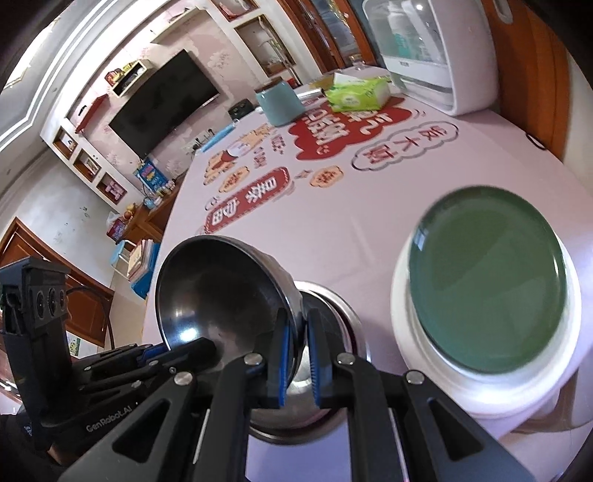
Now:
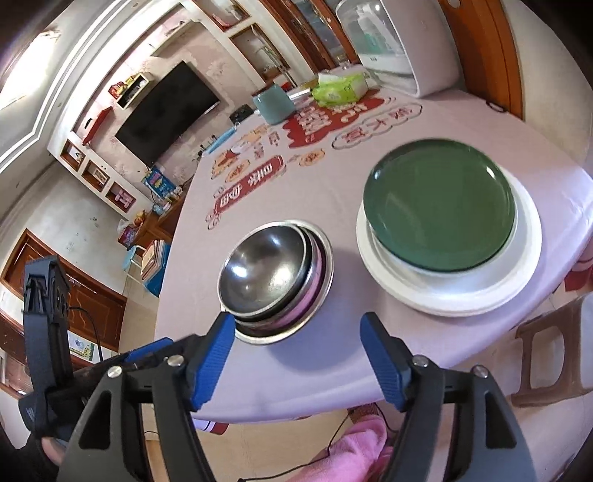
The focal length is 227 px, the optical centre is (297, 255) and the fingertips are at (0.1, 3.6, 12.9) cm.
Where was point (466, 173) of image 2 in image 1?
[525, 244]
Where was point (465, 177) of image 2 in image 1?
[524, 249]
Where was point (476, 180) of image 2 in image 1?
[534, 255]
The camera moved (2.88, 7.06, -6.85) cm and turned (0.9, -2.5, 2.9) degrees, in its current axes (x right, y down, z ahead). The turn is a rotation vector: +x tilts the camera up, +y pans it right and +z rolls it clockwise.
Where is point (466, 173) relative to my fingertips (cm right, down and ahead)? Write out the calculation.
Match in image 1: (525, 244)
Lens distortion: too large to triangulate
Depth by eye ≈ 18.7 cm
Right of the camera ≈ 18.6 cm
Down from the camera ≈ -9.0 cm
Offset = (right, down, depth) − fingertips = (18.6, -9.0, 18.7) − (0.1, 3.6, 12.9) = (18.5, -12.6, 5.8) cm
Would closing now pinch that exact spot? no
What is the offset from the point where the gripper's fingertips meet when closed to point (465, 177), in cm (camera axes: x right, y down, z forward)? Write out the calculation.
Match in image 1: (524, 249)
Lens distortion: too large to triangulate
Depth by eye ≈ 18.6 cm
Right of the camera ≈ 18.2 cm
Down from the camera ≈ -8.5 cm
Offset = (right, down, depth) − fingertips = (18.2, -8.5, 18.6) − (0.1, 3.6, 12.9) = (18.1, -12.1, 5.7) cm
Would closing now pinch that exact spot? no
